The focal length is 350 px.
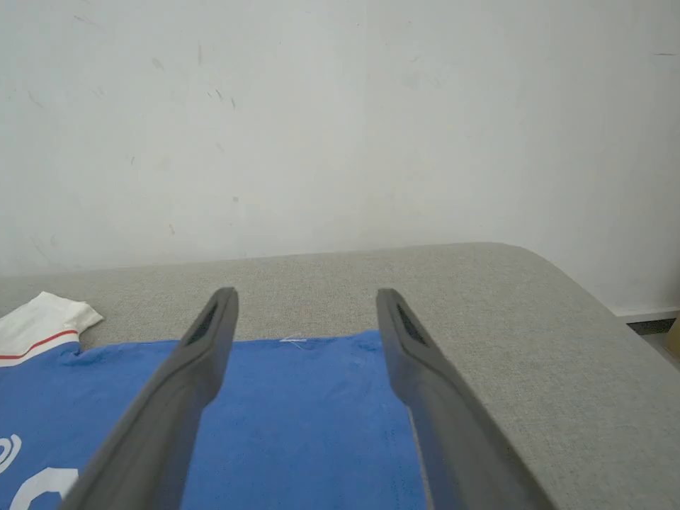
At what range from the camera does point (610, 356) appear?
315 millimetres

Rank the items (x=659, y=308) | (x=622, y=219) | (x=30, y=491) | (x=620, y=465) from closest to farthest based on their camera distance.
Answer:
(x=30, y=491)
(x=620, y=465)
(x=622, y=219)
(x=659, y=308)

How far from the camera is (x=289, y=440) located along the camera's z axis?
0.228m

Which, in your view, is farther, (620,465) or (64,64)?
(64,64)

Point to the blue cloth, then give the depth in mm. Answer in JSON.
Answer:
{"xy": [297, 411], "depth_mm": 248}

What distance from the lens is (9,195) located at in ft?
1.857

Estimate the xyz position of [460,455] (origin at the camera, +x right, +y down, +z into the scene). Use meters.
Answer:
(0.021, 0.035, 0.060)

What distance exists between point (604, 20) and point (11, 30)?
0.832m

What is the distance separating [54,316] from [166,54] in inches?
15.11

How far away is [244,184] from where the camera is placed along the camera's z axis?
589mm

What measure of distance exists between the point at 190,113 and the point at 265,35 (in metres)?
0.156

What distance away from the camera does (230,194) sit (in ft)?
1.956

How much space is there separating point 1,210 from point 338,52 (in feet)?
2.116

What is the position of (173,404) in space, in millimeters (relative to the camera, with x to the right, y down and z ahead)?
(-33, 30, 65)

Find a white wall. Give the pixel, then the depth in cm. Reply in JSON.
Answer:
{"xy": [282, 127], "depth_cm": 55.2}

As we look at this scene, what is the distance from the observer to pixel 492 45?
1.722 ft

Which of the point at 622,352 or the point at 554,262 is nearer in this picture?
the point at 622,352

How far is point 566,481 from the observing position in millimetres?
215

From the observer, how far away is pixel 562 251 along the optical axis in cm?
69.7
